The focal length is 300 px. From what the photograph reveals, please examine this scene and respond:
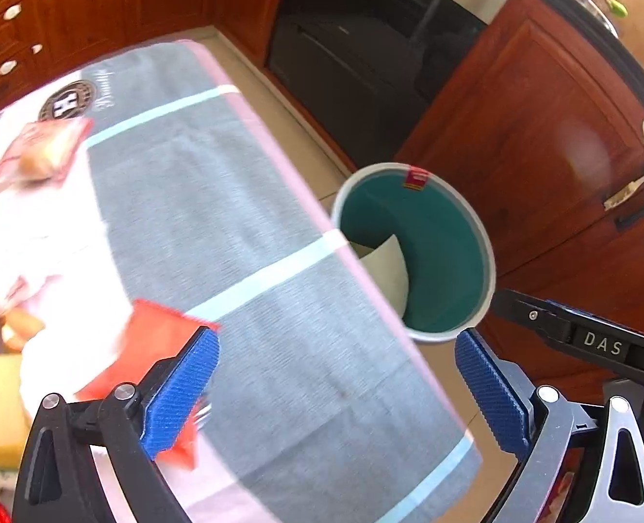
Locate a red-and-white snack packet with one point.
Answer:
[45,150]

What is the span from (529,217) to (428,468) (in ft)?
1.551

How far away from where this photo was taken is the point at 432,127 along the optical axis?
0.528 metres

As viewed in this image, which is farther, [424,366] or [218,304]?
[424,366]

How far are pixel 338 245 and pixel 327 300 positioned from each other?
1.85 inches

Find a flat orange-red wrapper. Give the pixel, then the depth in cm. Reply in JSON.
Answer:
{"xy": [149, 352], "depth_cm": 14.2}

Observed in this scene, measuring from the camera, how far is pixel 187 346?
9.1 cm

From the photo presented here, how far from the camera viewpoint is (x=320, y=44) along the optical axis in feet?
2.087

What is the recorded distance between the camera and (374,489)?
169 mm

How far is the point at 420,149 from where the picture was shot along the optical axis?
582 mm

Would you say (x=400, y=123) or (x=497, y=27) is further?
(x=400, y=123)

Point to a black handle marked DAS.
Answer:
(601, 347)

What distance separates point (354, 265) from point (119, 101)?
11.98 inches

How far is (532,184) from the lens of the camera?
16.41 inches

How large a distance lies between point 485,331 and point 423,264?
1.221ft

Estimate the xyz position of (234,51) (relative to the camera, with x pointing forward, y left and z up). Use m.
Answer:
(0.992, 0.384, 0.883)

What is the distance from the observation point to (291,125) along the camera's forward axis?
0.920 metres

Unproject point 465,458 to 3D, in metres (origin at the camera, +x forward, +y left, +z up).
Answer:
(0.192, -0.119, -0.171)

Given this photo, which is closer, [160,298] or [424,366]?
[160,298]

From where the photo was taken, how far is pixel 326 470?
0.168 m
